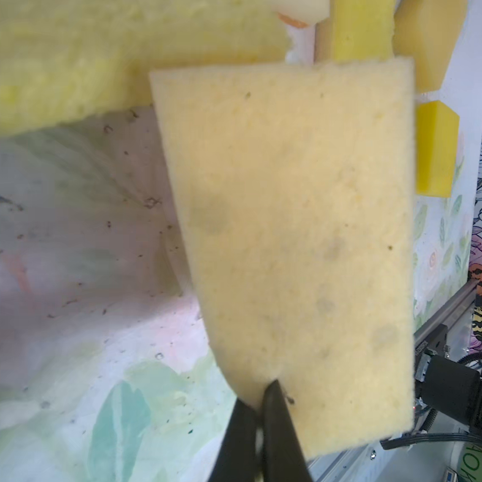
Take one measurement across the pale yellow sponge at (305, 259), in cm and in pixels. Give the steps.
Physical size: about 6.9 cm
Opposite edges: (188, 265), (411, 255)
Size in the image = sqrt((411 - 188)^2 + (265 - 255)^2) = 223 px
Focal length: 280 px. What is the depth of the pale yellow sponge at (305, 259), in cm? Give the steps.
Depth = focal length * physical size / size in the image = 280 * 6.9 / 223 = 8.7 cm
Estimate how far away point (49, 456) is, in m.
0.11
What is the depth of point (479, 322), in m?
0.60
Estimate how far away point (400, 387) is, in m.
0.10
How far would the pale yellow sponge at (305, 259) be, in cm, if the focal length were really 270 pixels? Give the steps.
Depth = focal length * physical size / size in the image = 270 * 6.9 / 223 = 8.4 cm
